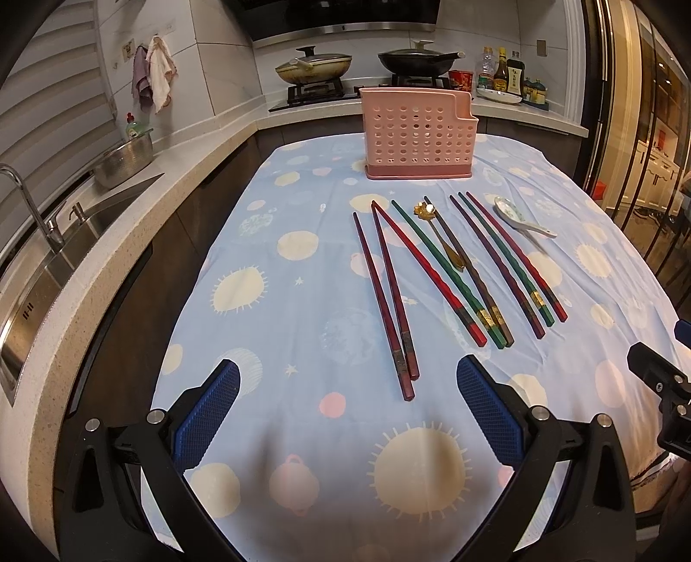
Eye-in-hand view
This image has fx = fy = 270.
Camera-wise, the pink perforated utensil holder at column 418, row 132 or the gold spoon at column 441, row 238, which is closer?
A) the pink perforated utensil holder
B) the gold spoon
B)
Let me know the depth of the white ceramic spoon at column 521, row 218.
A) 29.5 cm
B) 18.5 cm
A)
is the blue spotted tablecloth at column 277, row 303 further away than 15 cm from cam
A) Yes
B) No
A)
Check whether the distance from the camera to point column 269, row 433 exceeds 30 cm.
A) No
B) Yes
A)
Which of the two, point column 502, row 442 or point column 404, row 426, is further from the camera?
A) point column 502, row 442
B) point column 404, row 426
B)
